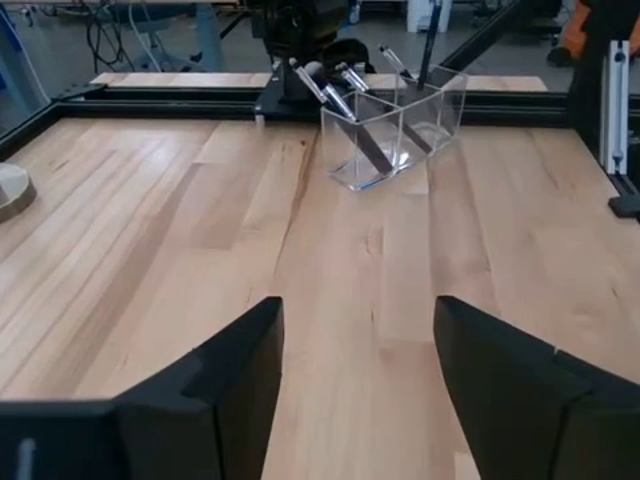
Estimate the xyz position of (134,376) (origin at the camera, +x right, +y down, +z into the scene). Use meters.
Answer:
(-0.129, 0.095, 0.298)

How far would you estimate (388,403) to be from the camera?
0.28 m

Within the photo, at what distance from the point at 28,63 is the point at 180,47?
84.9 cm

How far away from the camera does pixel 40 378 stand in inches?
11.79

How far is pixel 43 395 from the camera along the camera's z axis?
0.949ft

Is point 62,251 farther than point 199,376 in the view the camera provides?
Yes

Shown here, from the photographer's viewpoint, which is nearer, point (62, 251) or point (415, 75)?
point (62, 251)

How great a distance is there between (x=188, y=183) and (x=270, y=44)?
204 millimetres

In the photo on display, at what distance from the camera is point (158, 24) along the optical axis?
2084mm

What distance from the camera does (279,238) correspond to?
40.8cm

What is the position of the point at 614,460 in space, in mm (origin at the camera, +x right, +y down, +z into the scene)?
(34, 26, 50)

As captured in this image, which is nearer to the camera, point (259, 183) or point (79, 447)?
point (79, 447)

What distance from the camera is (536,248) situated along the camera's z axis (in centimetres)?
38.4

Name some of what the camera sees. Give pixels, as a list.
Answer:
- clear organiser (395, 128)

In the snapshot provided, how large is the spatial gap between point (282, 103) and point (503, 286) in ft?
1.26

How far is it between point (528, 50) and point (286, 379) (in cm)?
360.5

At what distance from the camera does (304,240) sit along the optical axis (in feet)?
1.33

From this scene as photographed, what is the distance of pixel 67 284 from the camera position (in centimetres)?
37.0
